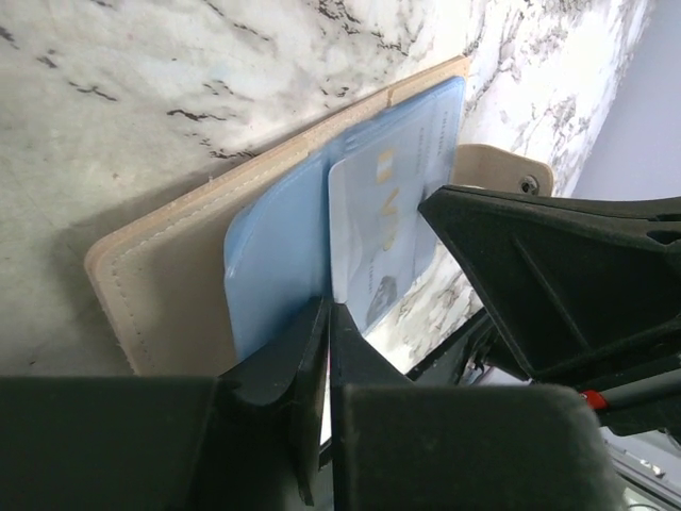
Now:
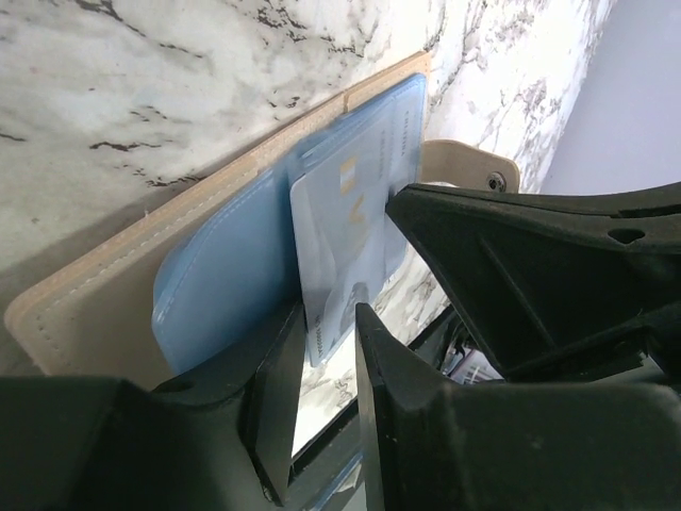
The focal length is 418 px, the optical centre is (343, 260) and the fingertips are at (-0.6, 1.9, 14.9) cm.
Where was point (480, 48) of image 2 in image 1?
[515, 58]
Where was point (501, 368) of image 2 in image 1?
[532, 370]
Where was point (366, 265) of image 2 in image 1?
[396, 260]
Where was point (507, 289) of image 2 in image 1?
[538, 286]
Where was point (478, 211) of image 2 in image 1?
[513, 211]
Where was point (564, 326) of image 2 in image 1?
[599, 328]
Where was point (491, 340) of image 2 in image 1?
[522, 341]
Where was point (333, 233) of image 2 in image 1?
[365, 221]
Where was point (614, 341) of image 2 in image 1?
[651, 342]
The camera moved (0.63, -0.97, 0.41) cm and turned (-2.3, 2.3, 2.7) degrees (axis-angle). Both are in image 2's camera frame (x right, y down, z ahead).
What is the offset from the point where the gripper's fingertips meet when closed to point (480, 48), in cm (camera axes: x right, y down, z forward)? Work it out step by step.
Match in image 1: (515, 58)
Lens distortion: small
With the camera's turn undone = (515, 58) rotated by (2.3, -2.3, -2.7) degrees = (489, 33)
Disparity in y = 33 - 48 = -15 px
Pixels from centre = 33 - 260 = -227 px
Depth = (focal length × move down - pixels from centre × move ahead) / disparity = (418 × (-0.97) - (-227) × 0.41) / (-15) = (-405.46 - (-93.07)) / (-15) = -312.39 / (-15) = 20.8 cm
Right of the camera ≈ 6.9 cm
Down from the camera ≈ -10.7 cm
Offset = (right, down, depth) - fingertips = (6.9, -10.7, 20.8) - (-0.6, 1.9, 14.9) = (7.5, -12.6, 5.9) cm
Would closing now pinch that exact spot? no
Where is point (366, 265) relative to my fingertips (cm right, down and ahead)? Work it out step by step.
Match in image 1: (396, 260)
Lens distortion: small
With the camera's turn undone = (396, 260) rotated by (2.3, -2.3, -2.7) degrees = (379, 241)
Disparity in y = 241 - 265 = -24 px
Pixels from centre = 241 - 260 = -19 px
Depth = (focal length × move down - pixels from centre × move ahead) / disparity = (418 × (-0.97) - (-19) × 0.41) / (-24) = (-405.46 - (-7.79)) / (-24) = -397.67 / (-24) = 16.6 cm
Right of the camera = (x - centre x) × depth / focal length = (366 - 343) × 16.6 / 418 = 0.9 cm
Down from the camera = (y - centre y) × depth / focal length = (265 - 260) × 16.6 / 418 = 0.2 cm
Offset = (right, down, depth) - fingertips = (0.9, 0.2, 16.6) - (-0.6, 1.9, 14.9) = (1.5, -1.7, 1.7) cm
Would closing now pinch that exact spot? no
